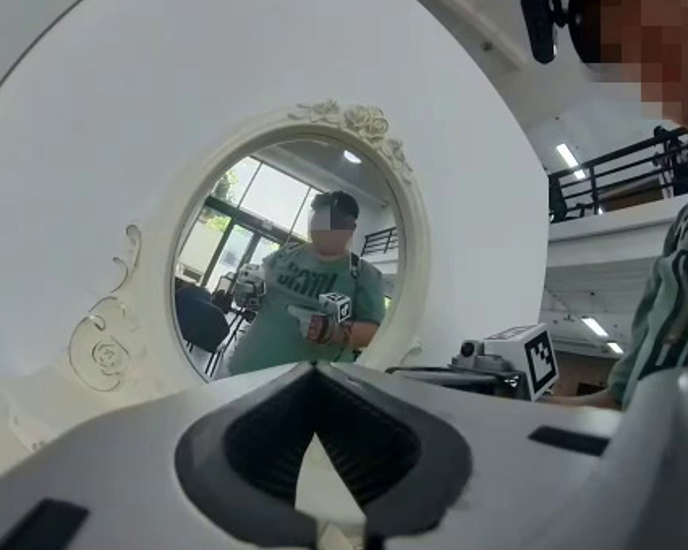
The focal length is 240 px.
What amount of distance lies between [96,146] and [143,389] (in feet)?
1.514

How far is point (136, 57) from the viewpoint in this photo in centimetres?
29.2

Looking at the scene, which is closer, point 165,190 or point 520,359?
point 520,359

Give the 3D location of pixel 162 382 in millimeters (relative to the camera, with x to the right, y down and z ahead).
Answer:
(-305, 197, 342)

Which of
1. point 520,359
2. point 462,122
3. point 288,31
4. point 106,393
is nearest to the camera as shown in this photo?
point 520,359

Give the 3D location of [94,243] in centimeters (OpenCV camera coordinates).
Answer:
(-41.7, -4.2, 28.5)

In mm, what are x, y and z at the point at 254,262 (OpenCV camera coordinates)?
(-173, -22, 454)

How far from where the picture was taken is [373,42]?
52.3 centimetres

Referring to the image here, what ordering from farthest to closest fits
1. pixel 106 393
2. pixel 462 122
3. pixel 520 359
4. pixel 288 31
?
1. pixel 462 122
2. pixel 288 31
3. pixel 106 393
4. pixel 520 359

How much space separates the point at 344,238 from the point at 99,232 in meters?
0.474

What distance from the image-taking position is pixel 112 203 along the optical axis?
0.969 feet

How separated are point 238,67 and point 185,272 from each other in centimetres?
44.8

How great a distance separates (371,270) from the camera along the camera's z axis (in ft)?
1.752

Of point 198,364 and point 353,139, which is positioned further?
point 353,139

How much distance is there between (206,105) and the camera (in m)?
0.355

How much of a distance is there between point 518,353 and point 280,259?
16.13 inches

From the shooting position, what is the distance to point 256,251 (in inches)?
17.89

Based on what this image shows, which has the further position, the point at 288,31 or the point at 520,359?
the point at 288,31

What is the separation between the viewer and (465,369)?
262 millimetres

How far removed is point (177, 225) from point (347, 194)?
353mm

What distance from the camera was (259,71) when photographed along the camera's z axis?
39.3 cm

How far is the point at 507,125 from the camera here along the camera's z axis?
81.1 centimetres

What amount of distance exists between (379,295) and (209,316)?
0.347 m
